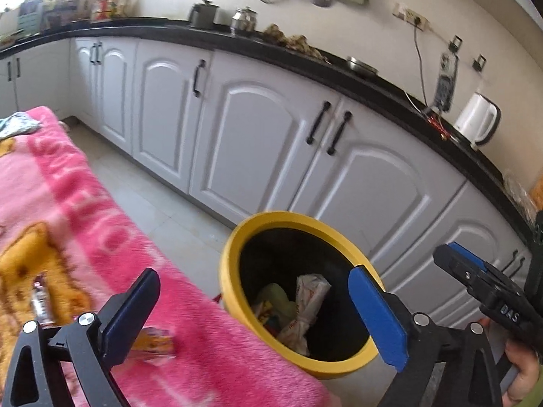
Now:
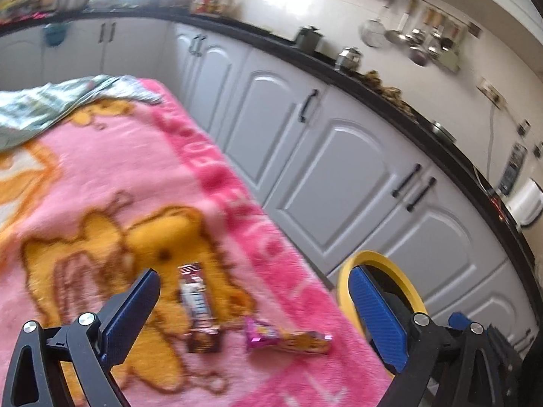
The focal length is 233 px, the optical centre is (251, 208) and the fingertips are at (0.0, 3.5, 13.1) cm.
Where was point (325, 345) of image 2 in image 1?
[166, 343]
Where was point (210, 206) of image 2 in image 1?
[57, 215]
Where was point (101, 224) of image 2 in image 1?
out of view
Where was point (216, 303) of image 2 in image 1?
[57, 308]
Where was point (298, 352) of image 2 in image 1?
[137, 352]
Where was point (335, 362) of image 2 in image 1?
[188, 362]
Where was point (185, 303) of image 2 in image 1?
[35, 312]
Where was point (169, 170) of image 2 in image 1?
[33, 192]
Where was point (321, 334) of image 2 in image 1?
[162, 329]
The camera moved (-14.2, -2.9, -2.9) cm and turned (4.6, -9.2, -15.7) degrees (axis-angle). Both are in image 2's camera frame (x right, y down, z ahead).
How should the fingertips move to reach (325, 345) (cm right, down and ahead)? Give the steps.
Same point in image 1: (166, 343)
Lens distortion: too large to triangulate
Depth by eye ≈ 18.8 cm
Right of the camera ≈ 7.1 cm
Down from the camera ≈ 13.2 cm
Offset = (right, down, depth) - fingertips = (7.1, 13.2, 18.8) - (0.0, 3.5, 13.1) = (7.1, 9.7, 5.7) cm
Between the fingers? no
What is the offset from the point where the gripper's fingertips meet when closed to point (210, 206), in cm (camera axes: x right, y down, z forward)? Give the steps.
Same point in image 1: (57, 215)
Lens distortion: too large to triangulate
Depth by eye ≈ 26.3 cm
Right of the camera = (x - centre x) × depth / focal length = (210 - 251) × 26.3 / 233 = -4.6 cm
Down from the camera = (y - centre y) × depth / focal length = (206 - 208) × 26.3 / 233 = -0.2 cm
Offset = (right, down, depth) - fingertips = (-4.6, -0.2, 26.3) - (0.0, 3.5, 13.1) = (-4.6, -3.7, 13.2) cm
Between the fingers? no
